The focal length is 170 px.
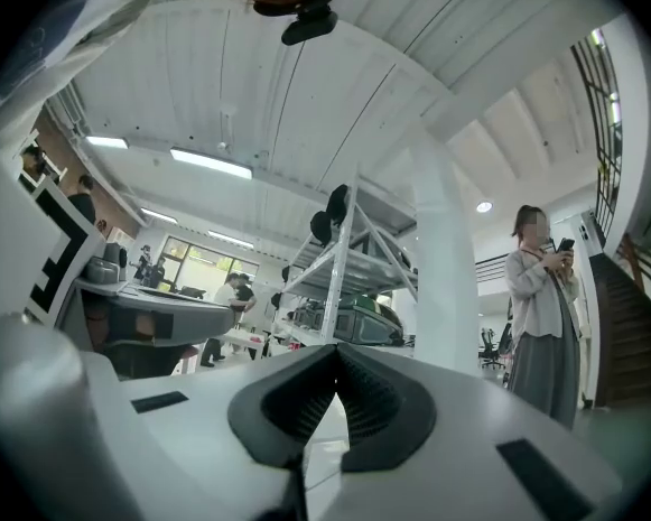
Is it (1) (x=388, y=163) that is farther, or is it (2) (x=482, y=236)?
(2) (x=482, y=236)

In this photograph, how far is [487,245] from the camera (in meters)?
4.01

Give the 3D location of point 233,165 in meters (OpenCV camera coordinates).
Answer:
(-1.049, -1.071, 1.652)

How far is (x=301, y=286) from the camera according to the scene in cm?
172.5

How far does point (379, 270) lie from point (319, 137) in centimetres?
159.6

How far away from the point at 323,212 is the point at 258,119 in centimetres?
146.2

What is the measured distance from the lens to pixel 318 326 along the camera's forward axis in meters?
1.08

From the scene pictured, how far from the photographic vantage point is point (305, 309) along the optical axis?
4.513ft

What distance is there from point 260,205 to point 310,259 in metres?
1.66

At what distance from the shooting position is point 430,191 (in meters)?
0.87

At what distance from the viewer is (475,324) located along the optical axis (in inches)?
22.78

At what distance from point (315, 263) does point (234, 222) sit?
3388mm

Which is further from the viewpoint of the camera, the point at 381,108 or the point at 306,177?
the point at 306,177

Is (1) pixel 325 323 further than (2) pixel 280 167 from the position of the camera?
No

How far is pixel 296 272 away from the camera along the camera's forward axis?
249.7cm

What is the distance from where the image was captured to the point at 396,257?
88.9 centimetres

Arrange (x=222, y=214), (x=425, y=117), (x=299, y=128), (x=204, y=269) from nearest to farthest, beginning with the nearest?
(x=425, y=117) < (x=299, y=128) < (x=222, y=214) < (x=204, y=269)

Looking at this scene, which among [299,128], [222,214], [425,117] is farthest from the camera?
[222,214]

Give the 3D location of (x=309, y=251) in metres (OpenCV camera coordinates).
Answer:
(-0.180, -0.102, 1.921)

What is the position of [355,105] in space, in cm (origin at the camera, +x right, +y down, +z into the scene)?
(25.6, -142.3, 121.4)

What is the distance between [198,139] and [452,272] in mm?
3040

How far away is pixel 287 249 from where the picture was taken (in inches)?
175.54

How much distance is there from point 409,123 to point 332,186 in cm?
126.4
